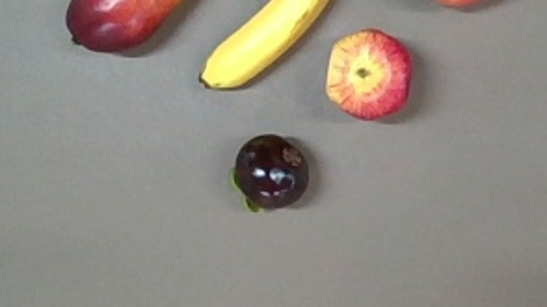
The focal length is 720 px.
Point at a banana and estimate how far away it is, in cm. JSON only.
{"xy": [287, 17], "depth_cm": 56.4}
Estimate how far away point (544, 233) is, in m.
0.603
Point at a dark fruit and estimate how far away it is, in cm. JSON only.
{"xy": [270, 175], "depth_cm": 56.7}
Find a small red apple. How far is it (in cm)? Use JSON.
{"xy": [369, 69], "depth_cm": 54.0}
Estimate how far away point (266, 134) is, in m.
0.617
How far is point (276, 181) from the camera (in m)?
0.568
